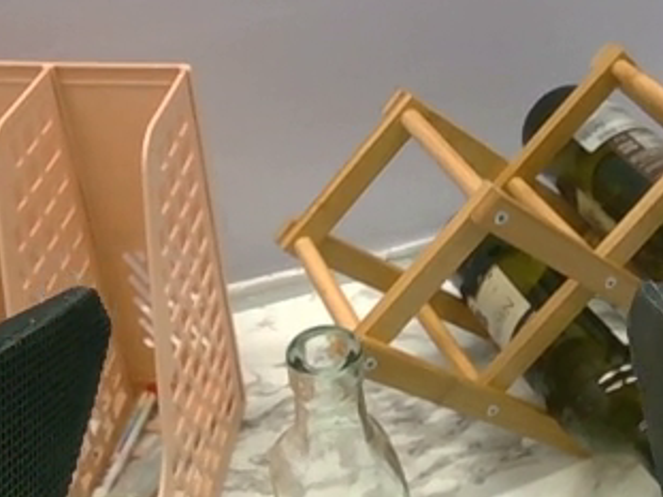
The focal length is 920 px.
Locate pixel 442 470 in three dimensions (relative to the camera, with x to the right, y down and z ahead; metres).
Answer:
(0.076, 0.149, 0.630)

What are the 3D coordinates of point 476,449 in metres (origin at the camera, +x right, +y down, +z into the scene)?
(0.101, 0.138, 0.642)

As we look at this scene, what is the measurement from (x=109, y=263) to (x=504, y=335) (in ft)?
0.863

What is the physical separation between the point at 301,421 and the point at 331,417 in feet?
0.041

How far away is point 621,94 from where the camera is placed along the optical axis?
2.128ft

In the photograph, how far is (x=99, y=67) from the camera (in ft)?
1.756

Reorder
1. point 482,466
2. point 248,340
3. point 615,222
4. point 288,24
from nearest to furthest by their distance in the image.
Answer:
1. point 615,222
2. point 482,466
3. point 288,24
4. point 248,340

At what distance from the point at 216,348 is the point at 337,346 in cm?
25.9

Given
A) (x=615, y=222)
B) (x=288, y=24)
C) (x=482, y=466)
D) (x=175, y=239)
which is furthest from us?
(x=288, y=24)

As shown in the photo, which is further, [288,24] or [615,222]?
[288,24]

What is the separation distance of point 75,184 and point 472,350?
31.3cm

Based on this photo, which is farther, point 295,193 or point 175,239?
point 295,193

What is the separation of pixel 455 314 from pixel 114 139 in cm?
27.3

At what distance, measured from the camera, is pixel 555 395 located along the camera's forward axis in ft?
1.859

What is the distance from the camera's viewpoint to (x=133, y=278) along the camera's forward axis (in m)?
0.628

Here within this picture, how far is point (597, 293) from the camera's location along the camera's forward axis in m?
0.533

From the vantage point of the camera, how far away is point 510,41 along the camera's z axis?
74.4cm

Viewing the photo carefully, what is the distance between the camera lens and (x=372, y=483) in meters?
0.389

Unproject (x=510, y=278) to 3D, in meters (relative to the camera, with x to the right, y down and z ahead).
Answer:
(0.121, 0.020, 0.614)

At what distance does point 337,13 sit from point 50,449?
1.936ft

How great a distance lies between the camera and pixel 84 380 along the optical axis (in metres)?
0.145

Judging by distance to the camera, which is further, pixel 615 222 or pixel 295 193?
pixel 295 193

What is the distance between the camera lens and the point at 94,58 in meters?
0.649
